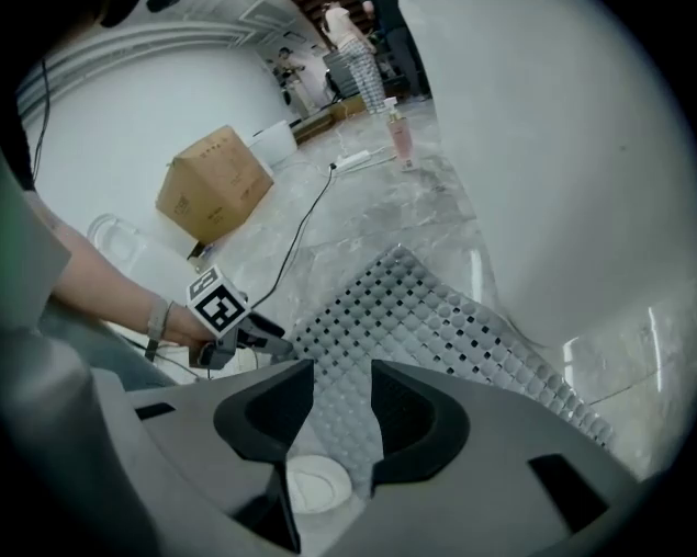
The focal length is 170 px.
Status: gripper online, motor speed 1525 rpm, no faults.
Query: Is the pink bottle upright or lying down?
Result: Upright
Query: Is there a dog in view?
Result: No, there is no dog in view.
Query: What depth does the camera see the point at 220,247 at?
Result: Looks like 1048 mm.
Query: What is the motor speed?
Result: The motor speed is 1525 rpm.
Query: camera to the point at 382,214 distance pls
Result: 456 mm, roughly.
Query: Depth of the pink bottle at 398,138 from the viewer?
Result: Roughly 431 mm.
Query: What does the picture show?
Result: A wide-angle view from a gripper shows a grey mat with holes on a shiny tiled floor, with a cardboard box, a pink bottle and people in the background.
